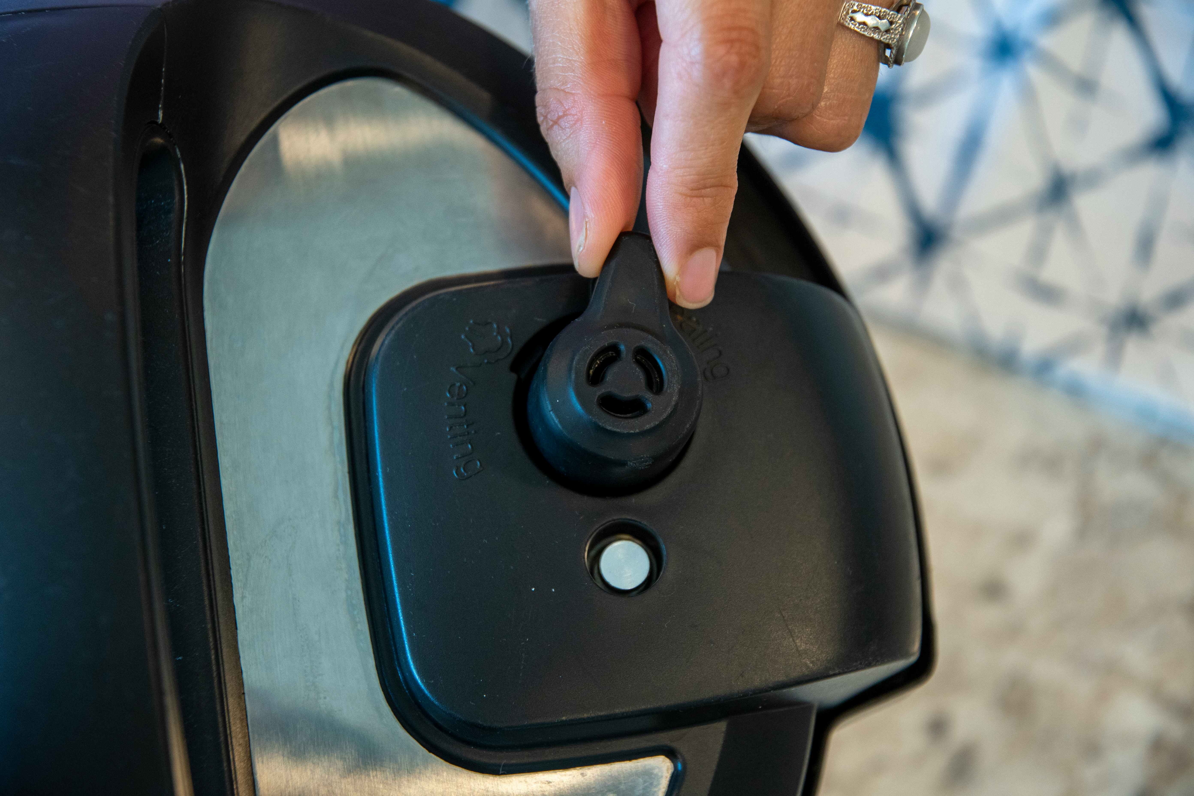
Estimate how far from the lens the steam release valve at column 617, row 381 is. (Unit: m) From the viewpoint of this photo, the steam release valve at column 617, row 381 is 0.214 metres away.
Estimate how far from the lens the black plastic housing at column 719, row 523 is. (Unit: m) From the viewpoint of this photo, the black plastic housing at column 719, row 523 is 0.226 metres away.
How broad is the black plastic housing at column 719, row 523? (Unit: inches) Measured across, the black plastic housing at column 719, row 523 comes to 4.4 inches.
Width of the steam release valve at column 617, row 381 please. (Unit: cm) Edge to edge, the steam release valve at column 617, row 381 spans 3.2 centimetres.
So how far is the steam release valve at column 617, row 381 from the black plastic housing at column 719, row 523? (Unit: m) The direct distance between the steam release valve at column 617, row 381 and the black plastic housing at column 719, row 523 works out to 0.038 metres.
